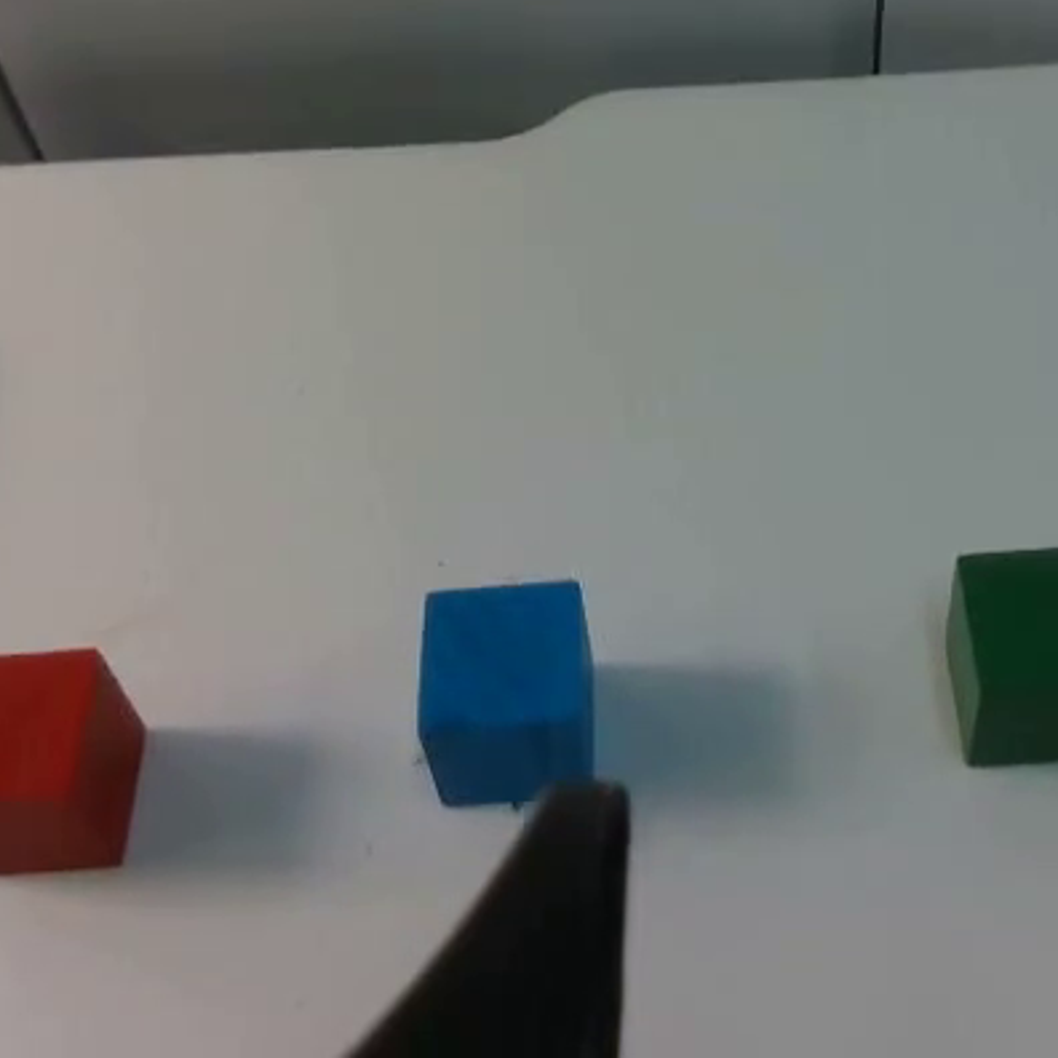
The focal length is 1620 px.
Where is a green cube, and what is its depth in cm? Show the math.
Position in the image: (1040, 655)
Edge pixels: (1035, 552), (1048, 762)
Span in pixels = √((1048 - 1035)² + (762 - 552)²) = 210 px
Physical span ≈ 6.7 cm
Distance = focal length · physical span / span in pixels = 1620 · 6.7 / 210 = 51.7 cm
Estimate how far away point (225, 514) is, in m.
0.598
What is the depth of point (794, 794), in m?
0.516
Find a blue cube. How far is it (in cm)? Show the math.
Position in the image: (506, 690)
Edge pixels: (498, 587), (511, 806)
Span in pixels = √((511 - 498)² + (806 - 587)²) = 219 px
Physical span ≈ 7.0 cm
Distance = focal length · physical span / span in pixels = 1620 · 7.0 / 219 = 51.8 cm
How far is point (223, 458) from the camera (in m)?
0.614
